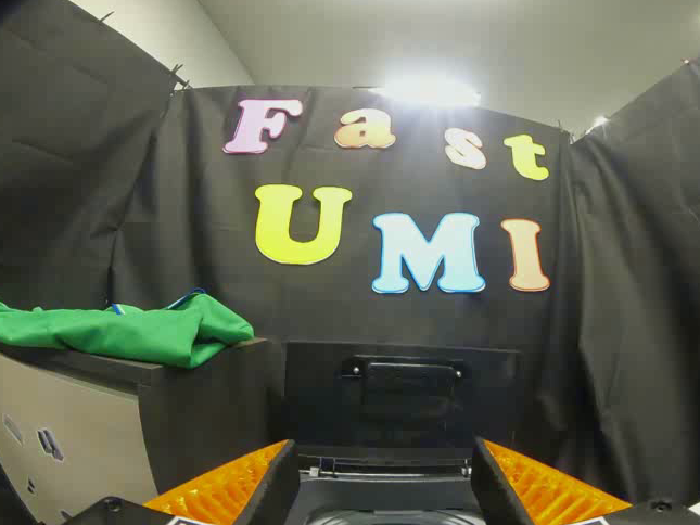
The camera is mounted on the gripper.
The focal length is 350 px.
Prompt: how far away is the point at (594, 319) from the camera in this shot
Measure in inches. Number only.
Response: 35.4

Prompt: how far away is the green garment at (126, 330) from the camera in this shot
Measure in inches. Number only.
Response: 8.6

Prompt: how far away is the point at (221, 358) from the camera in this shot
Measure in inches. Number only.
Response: 13.1

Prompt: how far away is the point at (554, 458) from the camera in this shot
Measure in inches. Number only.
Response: 36.4

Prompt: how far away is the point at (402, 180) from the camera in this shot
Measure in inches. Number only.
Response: 46.3

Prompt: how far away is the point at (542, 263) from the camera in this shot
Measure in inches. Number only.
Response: 43.5

